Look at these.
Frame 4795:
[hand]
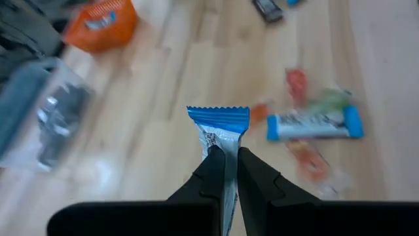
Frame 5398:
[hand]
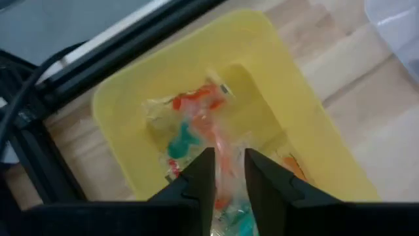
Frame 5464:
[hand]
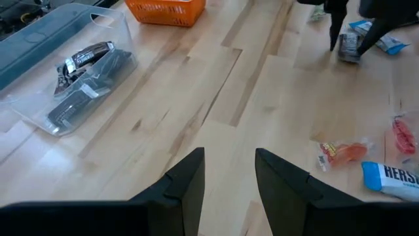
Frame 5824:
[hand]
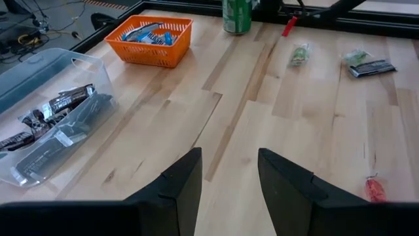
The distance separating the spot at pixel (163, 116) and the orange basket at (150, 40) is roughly 17 cm.
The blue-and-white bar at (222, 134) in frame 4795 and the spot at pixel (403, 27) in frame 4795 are 29 cm apart.
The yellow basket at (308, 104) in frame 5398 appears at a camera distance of 15 cm.
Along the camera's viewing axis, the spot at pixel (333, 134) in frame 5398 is 19 cm out.
